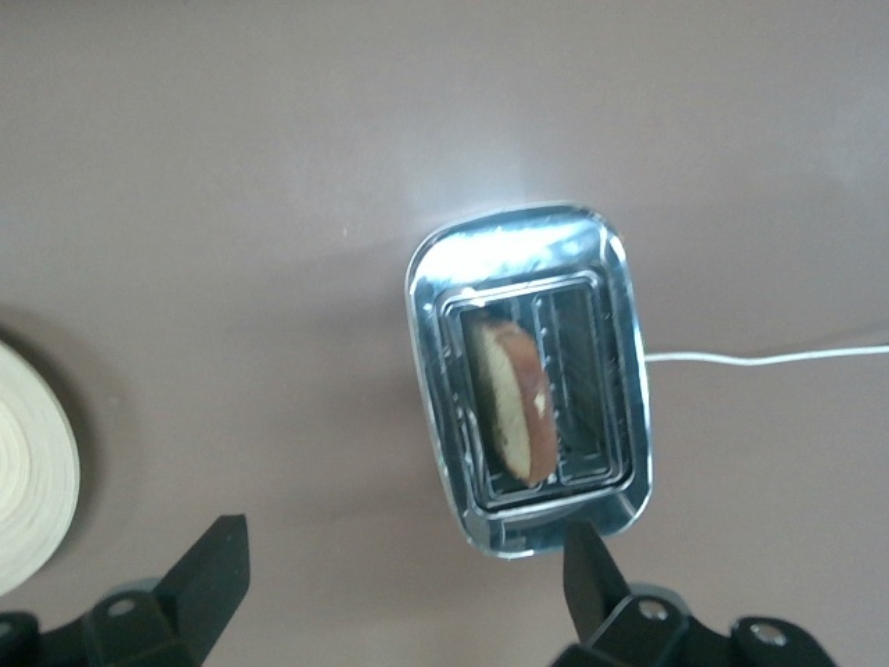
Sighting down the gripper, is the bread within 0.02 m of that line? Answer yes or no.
no
